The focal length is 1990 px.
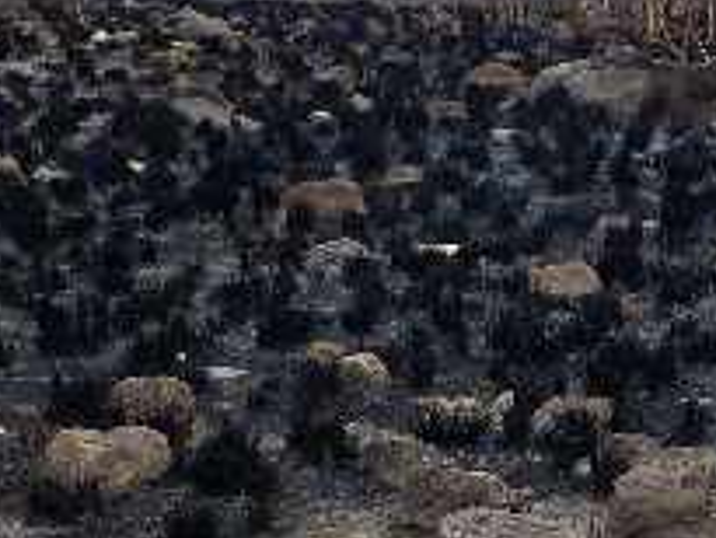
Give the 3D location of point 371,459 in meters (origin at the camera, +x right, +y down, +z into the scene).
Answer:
(0.07, 0.81, 8.61)

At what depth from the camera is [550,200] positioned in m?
15.5

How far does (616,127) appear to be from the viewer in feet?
61.5

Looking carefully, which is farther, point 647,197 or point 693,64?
point 693,64

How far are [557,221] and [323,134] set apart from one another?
4470mm

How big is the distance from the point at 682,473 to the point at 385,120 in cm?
1253

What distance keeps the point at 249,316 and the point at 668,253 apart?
3.15m

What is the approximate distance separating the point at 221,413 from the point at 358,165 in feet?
23.4

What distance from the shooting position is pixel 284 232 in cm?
1411

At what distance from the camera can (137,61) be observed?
75.6 feet

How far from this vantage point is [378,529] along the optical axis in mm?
7856

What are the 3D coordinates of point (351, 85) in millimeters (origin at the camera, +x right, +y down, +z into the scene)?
(-46, -2004, 21930)

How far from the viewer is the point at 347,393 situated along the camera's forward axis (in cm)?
995

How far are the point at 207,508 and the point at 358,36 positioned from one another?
18.9 metres

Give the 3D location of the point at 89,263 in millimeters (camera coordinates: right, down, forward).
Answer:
(-1664, -37, 12922)

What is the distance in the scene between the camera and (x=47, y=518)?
8011mm

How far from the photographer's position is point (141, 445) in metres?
8.51

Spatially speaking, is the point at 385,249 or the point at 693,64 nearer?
the point at 385,249

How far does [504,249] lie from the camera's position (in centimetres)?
1315

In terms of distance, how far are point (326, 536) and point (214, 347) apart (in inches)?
128
